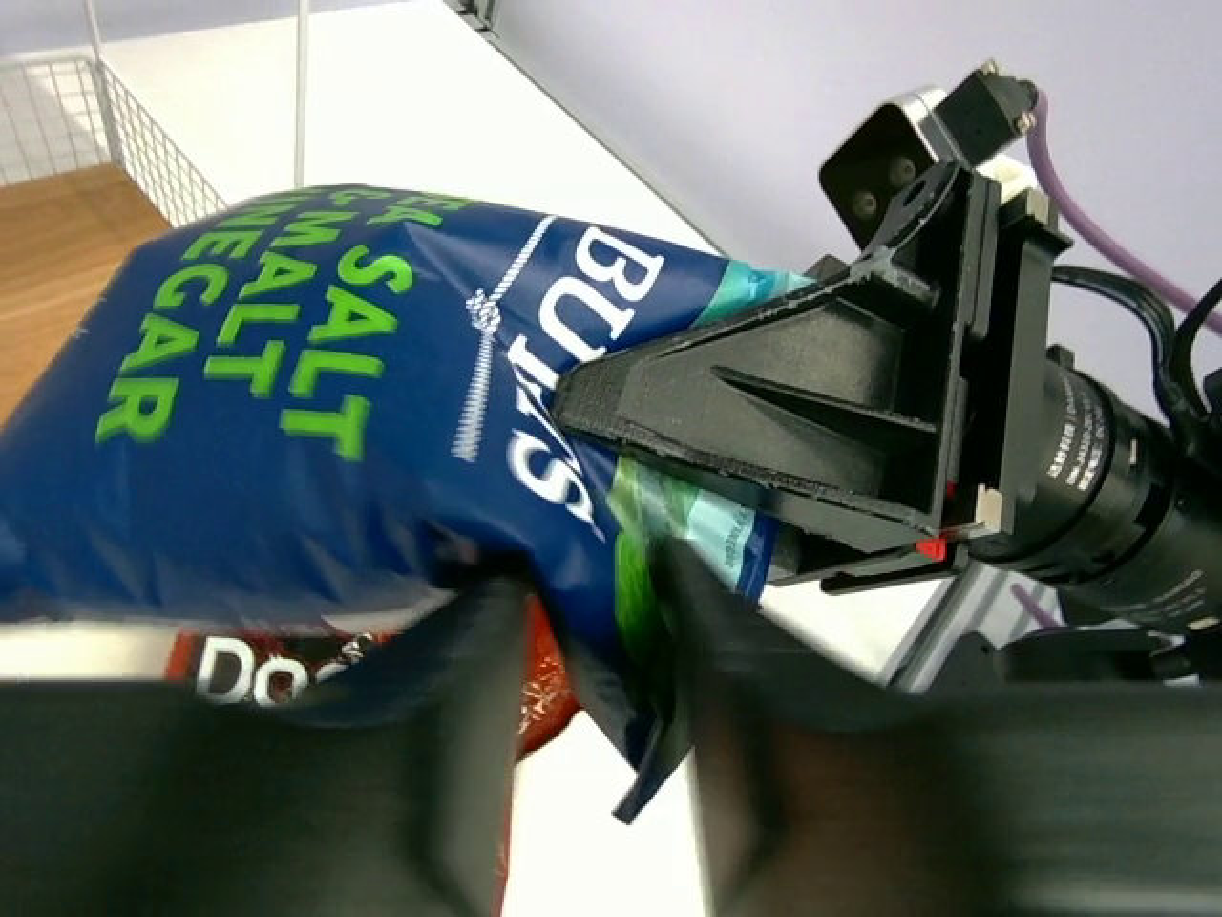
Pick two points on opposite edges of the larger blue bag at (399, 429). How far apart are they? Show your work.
True size ≈ 8.4 cm
Endpoints: (359, 610), (452, 198)
Apparent size = √((452 − 359)² + (610 − 198)²) = 422 px
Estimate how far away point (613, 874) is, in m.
0.360
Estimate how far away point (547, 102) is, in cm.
69.5
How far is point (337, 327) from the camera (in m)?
0.131
